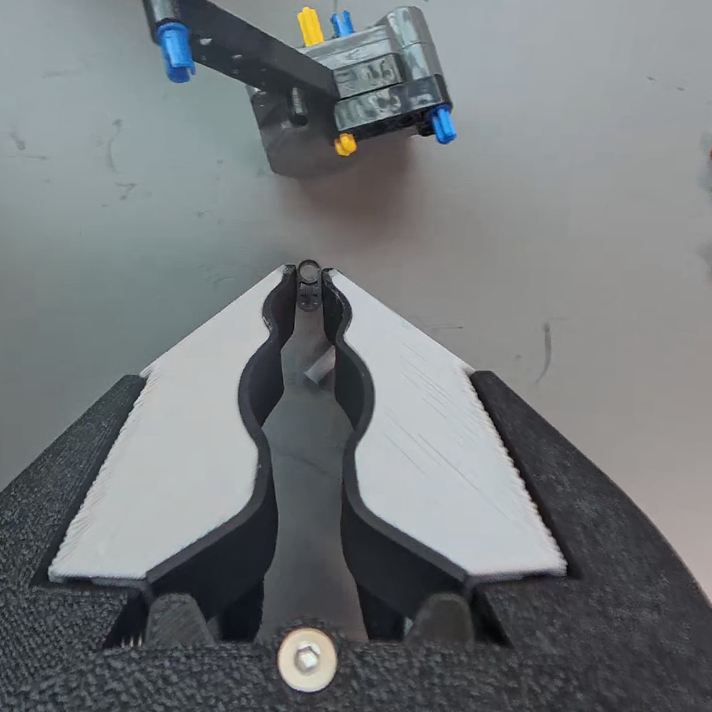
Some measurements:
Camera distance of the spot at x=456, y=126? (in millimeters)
163 mm

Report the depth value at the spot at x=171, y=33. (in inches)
3.3 in

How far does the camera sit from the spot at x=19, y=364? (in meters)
0.154 m

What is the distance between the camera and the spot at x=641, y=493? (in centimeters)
15.5 cm

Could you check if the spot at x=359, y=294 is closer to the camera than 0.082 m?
No

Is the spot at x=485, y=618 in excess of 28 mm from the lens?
Yes

